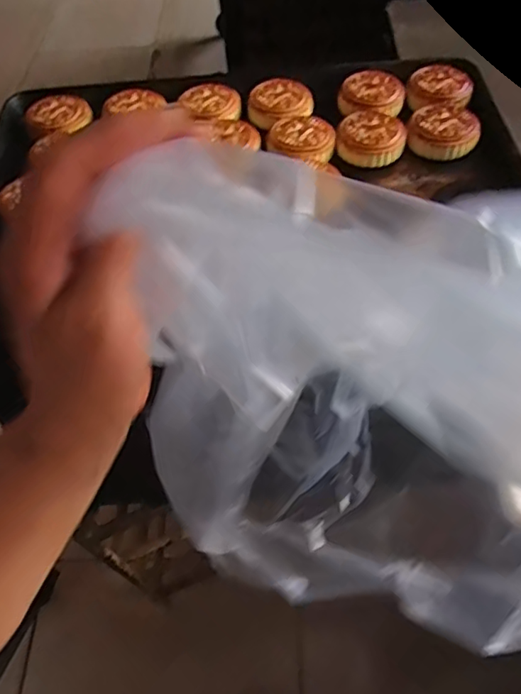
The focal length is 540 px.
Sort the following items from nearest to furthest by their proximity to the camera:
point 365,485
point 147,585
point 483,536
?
point 483,536
point 365,485
point 147,585

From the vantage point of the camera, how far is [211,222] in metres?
0.218

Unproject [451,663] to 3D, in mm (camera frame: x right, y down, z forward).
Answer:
(400, 665, 1140)

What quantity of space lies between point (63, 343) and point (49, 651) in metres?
1.277

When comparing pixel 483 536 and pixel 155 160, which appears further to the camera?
pixel 483 536

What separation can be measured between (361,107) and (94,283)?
55.9cm

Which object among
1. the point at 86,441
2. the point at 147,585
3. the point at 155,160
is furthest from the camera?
the point at 147,585

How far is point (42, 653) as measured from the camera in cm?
120.8

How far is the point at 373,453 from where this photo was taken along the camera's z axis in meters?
0.526

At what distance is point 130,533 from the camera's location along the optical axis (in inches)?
36.96

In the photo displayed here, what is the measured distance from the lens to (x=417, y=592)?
0.478 m

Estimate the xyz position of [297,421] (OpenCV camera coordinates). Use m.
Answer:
(0.028, 0.057, 0.411)

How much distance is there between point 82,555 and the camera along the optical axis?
1.368 meters

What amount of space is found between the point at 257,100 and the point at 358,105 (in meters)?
0.123

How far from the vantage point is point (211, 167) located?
0.682 feet

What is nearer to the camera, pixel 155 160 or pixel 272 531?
pixel 155 160

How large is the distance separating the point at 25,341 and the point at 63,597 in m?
1.255

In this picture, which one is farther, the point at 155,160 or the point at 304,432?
the point at 304,432

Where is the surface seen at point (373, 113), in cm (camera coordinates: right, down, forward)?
(13.4, -27.6, 64.1)

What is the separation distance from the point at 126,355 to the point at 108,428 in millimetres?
43

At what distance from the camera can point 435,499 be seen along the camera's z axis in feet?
1.694

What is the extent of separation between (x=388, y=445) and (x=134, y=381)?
35.4 centimetres

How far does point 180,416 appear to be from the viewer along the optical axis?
372mm
